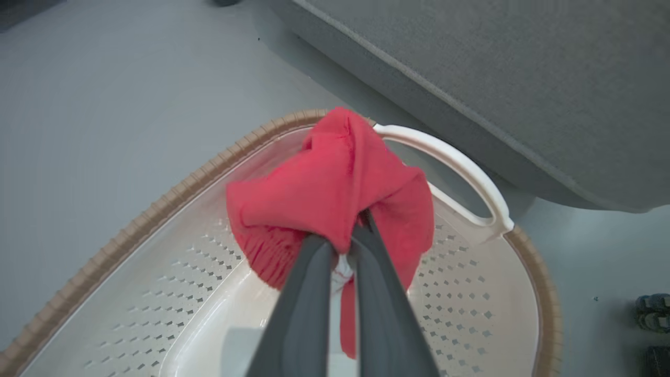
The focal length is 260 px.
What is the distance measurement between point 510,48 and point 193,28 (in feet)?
1.505

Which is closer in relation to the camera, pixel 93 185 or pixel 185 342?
pixel 185 342

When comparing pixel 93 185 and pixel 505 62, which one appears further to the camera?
pixel 93 185

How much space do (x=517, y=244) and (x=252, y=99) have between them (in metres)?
0.360

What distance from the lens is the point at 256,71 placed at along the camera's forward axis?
0.397 m

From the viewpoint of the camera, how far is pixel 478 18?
0.193 m

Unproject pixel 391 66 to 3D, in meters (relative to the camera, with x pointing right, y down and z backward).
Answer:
(0.060, -0.121, -0.273)

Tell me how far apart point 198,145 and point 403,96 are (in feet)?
0.881

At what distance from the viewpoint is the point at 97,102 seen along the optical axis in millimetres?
340

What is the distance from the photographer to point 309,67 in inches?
16.39

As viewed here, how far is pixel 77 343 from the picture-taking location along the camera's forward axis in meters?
0.122

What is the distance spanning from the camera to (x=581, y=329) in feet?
0.998

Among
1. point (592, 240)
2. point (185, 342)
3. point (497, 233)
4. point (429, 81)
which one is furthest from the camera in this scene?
point (592, 240)

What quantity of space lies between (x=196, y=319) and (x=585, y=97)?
1.170ft

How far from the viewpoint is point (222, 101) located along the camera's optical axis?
368 millimetres

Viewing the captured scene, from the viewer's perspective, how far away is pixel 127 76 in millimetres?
363

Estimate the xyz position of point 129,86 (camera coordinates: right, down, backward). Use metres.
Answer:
(-0.297, -0.135, -0.357)

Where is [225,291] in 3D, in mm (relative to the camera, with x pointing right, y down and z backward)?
(-101, 103, -234)

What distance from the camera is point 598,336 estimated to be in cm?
30.2

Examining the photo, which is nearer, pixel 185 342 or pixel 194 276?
pixel 194 276

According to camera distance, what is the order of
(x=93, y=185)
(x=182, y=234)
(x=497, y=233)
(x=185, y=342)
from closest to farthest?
(x=182, y=234)
(x=497, y=233)
(x=185, y=342)
(x=93, y=185)

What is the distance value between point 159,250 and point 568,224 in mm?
493

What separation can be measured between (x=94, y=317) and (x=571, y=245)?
0.513 metres
